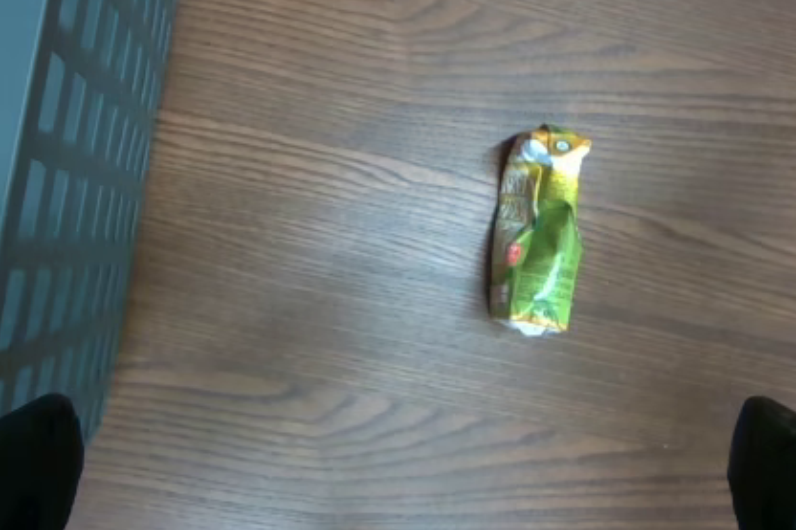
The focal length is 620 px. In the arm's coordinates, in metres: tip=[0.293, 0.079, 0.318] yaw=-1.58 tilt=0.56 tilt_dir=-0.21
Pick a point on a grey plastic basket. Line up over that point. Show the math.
Grey plastic basket: at (8, 247)
Where the gripper would land: (334, 305)
Gap right in the image ≈ -0.103 m
Gap up in the image ≈ 0.029 m
Image right, in the arm's axes = (cos(yaw), sin(yaw)) = (cos(-1.58), sin(-1.58)) = (-0.009, -1.000)
Image up, in the arm's axes = (-sin(yaw), cos(yaw)) = (1.000, -0.009)
Move = gap right × image right + gap up × image up = -0.103 × (-0.009, -1.000) + 0.029 × (1.000, -0.009) = (0.030, 0.103) m
Goal = tip + move = (0.293, 0.079) + (0.030, 0.103) = (0.323, 0.182) m
Distance to move = √(0.030² + 0.103²) = 0.107 m
Lined up already (within 0.02 m)? 0.107 ≥ 0.02, so no
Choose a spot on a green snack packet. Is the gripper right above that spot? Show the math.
Green snack packet: at (536, 240)
Where the gripper would land: (334, 305)
Gap right in the image ≈ 0.125 m
Gap up in the image ≈ 0.045 m
Image right, in the arm's axes = (cos(yaw), sin(yaw)) = (cos(-1.58), sin(-1.58)) = (-0.009, -1.000)
Image up, in the arm's axes = (-sin(yaw), cos(yaw)) = (1.000, -0.009)
Move = gap right × image right + gap up × image up = 0.125 × (-0.009, -1.000) + 0.045 × (1.000, -0.009) = (0.044, -0.125) m
Goal = tip + move = (0.293, 0.079) + (0.044, -0.125) = (0.337, -0.046) m
Distance to move = √(0.044² + (-0.125)²) = 0.133 m
Lined up (within 0.02 m)? 0.133 ≥ 0.02, so no
